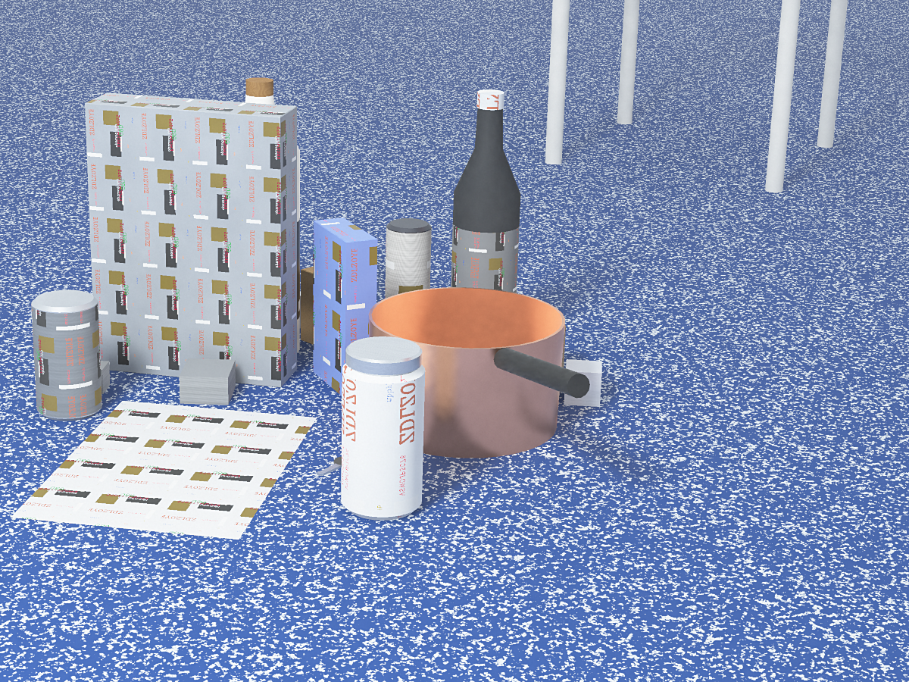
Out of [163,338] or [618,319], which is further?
[618,319]

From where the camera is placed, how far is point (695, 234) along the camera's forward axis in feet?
8.262

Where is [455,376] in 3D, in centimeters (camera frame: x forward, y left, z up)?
(167.3, -0.1, -3.5)

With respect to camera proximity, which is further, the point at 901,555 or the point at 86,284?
the point at 86,284

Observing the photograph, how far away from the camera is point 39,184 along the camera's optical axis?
268.3cm

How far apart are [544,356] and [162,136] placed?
46.8cm

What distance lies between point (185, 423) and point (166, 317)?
0.521 ft

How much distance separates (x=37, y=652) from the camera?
1.318 metres

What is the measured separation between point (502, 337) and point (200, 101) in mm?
408

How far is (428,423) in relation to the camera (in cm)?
169.7

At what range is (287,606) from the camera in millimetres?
1400

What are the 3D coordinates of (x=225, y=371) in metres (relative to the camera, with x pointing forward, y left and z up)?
(1.826, 0.242, -0.032)

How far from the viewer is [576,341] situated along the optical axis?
204.8 centimetres

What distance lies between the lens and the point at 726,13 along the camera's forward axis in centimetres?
467.5

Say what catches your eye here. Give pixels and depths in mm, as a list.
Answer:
- bottle (486, 208): 1920 mm

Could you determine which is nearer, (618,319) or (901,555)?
(901,555)

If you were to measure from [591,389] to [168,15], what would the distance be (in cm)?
278.9

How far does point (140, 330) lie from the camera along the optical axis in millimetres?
1884
